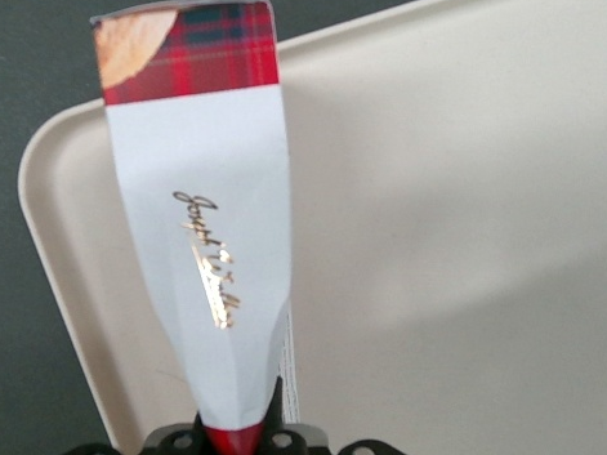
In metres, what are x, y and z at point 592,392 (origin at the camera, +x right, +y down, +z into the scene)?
(0.140, 0.080, 0.248)

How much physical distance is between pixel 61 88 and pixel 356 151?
13.0cm

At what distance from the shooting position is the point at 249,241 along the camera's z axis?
0.11m

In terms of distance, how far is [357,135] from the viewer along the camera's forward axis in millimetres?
220

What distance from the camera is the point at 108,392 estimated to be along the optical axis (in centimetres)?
22.1

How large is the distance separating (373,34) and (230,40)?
121 mm

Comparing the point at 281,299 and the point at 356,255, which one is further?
the point at 356,255

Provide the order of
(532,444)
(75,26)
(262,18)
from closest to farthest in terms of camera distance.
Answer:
(262,18) < (75,26) < (532,444)

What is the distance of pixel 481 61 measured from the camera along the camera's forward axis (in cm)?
22.0

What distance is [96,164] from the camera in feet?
0.69

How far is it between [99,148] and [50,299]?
0.238 feet

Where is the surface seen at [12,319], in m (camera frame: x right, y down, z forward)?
(-0.133, 0.042, 0.220)

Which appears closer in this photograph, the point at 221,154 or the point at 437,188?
the point at 221,154

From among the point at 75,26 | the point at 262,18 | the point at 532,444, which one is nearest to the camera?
the point at 262,18

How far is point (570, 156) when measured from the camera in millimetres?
230

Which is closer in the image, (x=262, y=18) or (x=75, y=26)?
(x=262, y=18)

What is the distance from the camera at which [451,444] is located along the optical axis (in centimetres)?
24.3

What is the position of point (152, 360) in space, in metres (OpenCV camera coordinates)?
(-0.070, 0.061, 0.226)

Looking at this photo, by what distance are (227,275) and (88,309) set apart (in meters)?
0.13

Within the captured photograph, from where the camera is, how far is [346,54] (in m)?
0.21

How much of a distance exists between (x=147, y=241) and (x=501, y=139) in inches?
6.81

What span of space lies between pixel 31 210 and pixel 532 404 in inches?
9.77

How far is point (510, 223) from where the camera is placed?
0.23m
